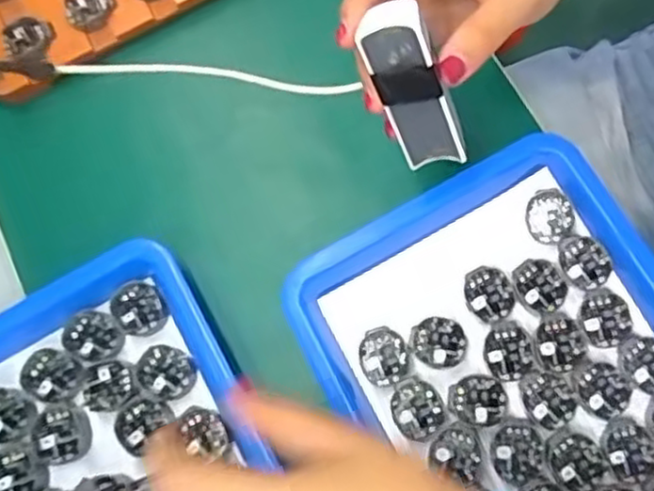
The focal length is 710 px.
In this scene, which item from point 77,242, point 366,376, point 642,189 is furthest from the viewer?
point 642,189

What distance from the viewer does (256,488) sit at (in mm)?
263

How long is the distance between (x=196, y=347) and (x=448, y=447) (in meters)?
0.138

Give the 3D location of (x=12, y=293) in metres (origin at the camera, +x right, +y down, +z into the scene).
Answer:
(-0.175, 0.024, 0.427)

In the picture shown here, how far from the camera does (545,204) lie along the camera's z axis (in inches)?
14.41

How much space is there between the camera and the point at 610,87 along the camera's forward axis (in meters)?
0.476

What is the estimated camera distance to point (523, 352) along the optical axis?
0.355m

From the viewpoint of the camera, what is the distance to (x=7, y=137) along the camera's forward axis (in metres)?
0.436

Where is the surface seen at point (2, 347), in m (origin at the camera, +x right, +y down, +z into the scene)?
(-0.164, 0.050, 0.392)

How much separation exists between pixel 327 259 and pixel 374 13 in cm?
13.5

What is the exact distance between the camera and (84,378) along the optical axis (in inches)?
15.08

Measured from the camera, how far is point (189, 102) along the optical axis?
16.84 inches

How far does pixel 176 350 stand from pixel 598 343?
8.49 inches

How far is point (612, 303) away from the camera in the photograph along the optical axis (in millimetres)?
351

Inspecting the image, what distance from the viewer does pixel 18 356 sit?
1.301ft

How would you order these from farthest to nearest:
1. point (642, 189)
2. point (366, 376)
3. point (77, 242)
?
point (642, 189), point (77, 242), point (366, 376)

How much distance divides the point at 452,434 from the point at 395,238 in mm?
101

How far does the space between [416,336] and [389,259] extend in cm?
4.4

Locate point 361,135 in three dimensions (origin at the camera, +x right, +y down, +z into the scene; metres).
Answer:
(0.021, -0.063, 0.398)

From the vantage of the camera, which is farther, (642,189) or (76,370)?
(642,189)

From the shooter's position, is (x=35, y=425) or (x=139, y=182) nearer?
(x=35, y=425)

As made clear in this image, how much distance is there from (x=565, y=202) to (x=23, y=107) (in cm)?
32.0
